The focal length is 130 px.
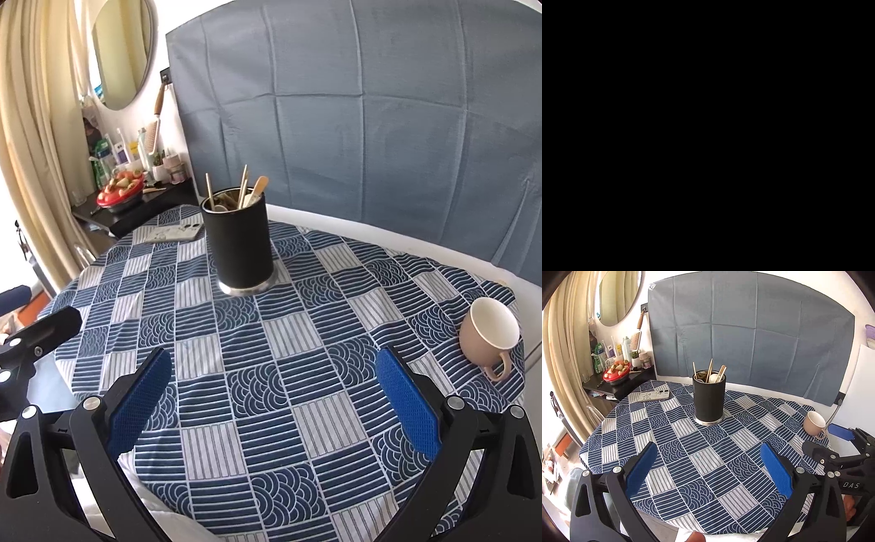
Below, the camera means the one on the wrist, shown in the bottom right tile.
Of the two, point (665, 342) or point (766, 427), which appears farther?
point (665, 342)

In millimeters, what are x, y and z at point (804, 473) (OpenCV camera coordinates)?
(65, 45, 59)

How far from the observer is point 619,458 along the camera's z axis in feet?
1.038

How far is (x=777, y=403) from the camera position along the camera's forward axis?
1.819 ft

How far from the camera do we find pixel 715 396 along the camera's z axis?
387 millimetres

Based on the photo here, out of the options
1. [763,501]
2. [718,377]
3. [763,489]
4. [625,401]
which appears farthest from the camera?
[625,401]

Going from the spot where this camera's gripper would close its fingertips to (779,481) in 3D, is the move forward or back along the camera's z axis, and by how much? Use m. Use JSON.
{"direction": "back", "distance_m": 0.059}

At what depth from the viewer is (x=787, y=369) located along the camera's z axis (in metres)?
0.531

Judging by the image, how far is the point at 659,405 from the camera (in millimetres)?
532

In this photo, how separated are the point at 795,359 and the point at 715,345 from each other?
0.405 m

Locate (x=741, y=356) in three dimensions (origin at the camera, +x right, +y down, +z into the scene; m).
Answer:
(0.162, -0.241, 0.574)

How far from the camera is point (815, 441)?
13.89 inches

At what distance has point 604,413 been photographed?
2.974 ft

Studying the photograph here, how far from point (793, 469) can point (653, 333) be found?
0.820 meters

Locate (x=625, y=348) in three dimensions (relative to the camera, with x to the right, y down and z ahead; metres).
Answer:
(-0.551, -0.388, 0.667)

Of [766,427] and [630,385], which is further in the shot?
[630,385]

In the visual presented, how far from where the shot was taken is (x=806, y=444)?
0.376 ft

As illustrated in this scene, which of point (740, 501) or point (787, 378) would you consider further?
point (787, 378)

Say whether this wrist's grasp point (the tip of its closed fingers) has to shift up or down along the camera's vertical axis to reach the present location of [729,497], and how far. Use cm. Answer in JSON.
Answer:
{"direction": "down", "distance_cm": 18.8}

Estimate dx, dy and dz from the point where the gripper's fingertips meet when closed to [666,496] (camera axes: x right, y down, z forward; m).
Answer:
(-0.103, 0.188, 0.120)

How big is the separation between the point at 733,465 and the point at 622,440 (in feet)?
1.254

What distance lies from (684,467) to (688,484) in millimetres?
51

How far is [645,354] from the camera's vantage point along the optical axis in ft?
2.230

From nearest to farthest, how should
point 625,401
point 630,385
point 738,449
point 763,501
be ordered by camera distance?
point 763,501 < point 738,449 < point 625,401 < point 630,385

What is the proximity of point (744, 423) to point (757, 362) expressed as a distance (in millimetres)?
316

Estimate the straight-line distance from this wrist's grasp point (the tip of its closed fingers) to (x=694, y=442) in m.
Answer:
0.277

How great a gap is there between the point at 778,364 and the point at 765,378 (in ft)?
0.342
